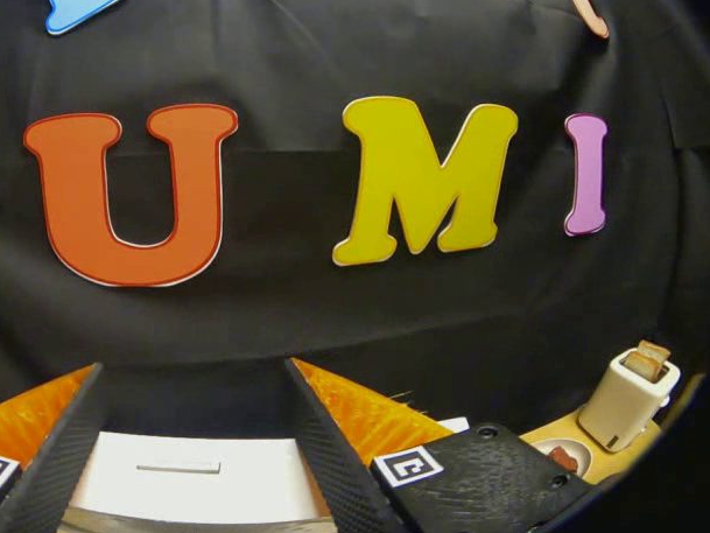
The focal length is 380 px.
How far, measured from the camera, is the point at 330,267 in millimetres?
551

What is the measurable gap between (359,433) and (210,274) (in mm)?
428

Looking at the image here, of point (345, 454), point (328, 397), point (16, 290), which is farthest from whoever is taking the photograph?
point (16, 290)

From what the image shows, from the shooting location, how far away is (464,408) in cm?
76.6

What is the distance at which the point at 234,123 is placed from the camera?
1.411 ft

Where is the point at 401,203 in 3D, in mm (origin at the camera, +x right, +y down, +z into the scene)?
(73, -102, 553)

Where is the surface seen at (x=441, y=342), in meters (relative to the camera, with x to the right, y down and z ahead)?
(0.170, 0.159, 0.678)

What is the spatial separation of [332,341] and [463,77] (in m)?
0.512

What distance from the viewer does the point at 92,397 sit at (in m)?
0.108

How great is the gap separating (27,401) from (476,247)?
0.657 m

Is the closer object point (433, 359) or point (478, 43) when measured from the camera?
point (478, 43)

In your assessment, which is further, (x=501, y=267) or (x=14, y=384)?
(x=501, y=267)

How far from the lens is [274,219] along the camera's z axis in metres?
0.492

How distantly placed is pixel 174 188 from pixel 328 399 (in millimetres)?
408

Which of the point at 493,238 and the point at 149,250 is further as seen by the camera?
the point at 493,238

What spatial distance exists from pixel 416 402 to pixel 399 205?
1.436 feet

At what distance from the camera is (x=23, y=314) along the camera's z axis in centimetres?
38.5

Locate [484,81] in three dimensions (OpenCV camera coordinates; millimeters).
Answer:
(246, -318, 524)

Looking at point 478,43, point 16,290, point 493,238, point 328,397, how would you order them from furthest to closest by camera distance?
1. point 493,238
2. point 478,43
3. point 16,290
4. point 328,397

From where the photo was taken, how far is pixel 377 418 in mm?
121

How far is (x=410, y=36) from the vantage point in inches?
18.37

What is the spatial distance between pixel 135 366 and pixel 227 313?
17.6 centimetres

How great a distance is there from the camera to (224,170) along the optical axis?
0.445 meters
